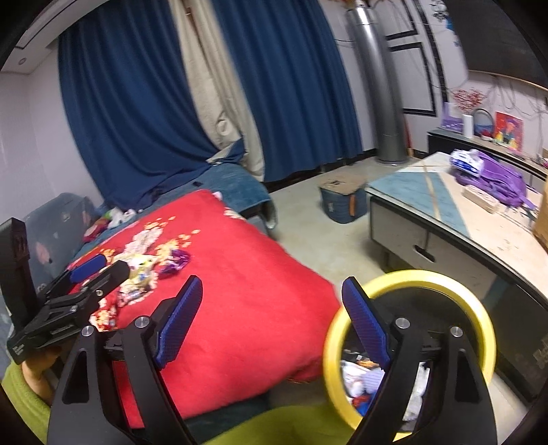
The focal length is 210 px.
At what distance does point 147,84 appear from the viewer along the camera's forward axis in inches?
48.91

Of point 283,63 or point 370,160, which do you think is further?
point 370,160

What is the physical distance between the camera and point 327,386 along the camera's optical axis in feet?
0.594

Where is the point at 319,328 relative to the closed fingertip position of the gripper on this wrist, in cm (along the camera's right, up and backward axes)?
(5.7, -9.1, -10.3)

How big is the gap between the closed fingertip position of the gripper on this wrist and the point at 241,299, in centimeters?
16.8

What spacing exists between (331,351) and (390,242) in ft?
2.281

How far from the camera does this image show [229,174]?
1248mm

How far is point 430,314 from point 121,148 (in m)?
2.012

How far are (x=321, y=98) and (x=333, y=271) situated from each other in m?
1.636

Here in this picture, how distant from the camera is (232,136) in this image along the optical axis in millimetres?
1560

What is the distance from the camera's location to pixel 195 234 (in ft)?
1.556

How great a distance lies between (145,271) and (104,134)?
5.392ft

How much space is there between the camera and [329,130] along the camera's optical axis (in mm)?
1903

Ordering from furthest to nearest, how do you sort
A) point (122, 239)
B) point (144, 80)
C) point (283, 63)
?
1. point (283, 63)
2. point (144, 80)
3. point (122, 239)

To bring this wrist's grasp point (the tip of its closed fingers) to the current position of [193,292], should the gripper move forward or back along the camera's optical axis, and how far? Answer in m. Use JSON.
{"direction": "back", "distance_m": 0.028}

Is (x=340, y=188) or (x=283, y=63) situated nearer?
(x=340, y=188)

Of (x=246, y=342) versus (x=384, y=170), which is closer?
(x=246, y=342)

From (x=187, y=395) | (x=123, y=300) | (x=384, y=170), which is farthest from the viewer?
(x=384, y=170)

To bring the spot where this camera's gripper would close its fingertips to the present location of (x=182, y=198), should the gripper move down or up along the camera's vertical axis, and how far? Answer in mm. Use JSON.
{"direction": "up", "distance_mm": 136}

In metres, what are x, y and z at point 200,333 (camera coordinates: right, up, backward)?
(-0.093, -0.142, -0.237)

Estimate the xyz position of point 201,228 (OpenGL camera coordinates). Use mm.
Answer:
(-173, -9, -491)

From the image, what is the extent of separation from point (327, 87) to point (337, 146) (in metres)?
0.647

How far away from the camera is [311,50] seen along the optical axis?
1483 millimetres

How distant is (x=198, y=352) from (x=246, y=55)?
1.984m

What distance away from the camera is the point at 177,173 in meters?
1.590

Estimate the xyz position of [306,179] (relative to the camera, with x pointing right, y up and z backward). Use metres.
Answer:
(0.356, 0.472, -2.134)

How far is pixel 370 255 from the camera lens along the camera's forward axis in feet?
3.368
